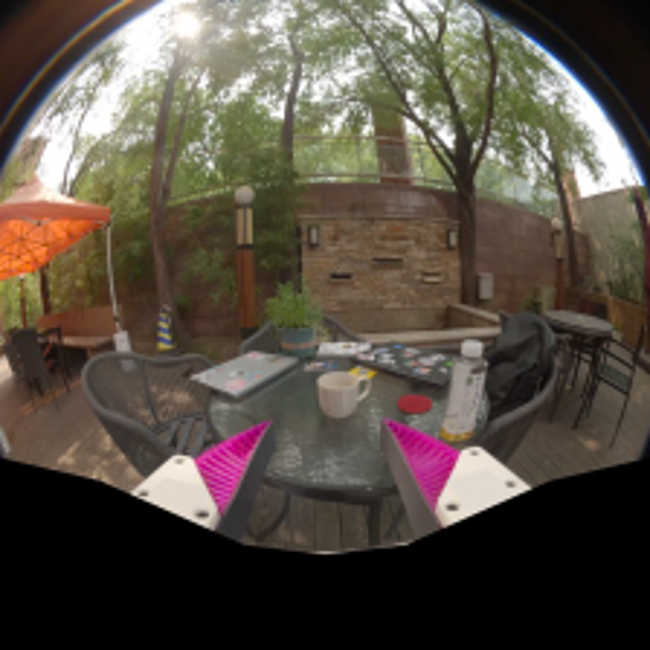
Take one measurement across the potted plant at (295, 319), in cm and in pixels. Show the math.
True size ≈ 17.4 cm
Opposite edges: (271, 319), (317, 319)
Apparent size = 317 − 271 = 46 px
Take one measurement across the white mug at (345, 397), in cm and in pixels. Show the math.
True size ≈ 9.9 cm
Opposite edges: (345, 372), (345, 416)
Apparent size = 416 − 372 = 44 px
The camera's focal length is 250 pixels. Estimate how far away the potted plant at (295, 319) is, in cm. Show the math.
Distance from the camera = focal length × true size / apparent size = 250 × 17.4 / 46 = 94.6 cm
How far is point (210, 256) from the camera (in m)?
2.577
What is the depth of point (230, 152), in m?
2.745
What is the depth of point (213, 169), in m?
2.779
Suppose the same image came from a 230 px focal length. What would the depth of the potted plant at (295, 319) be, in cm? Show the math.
Distance from the camera = focal length × true size / apparent size = 230 × 17.4 / 46 = 87.0 cm
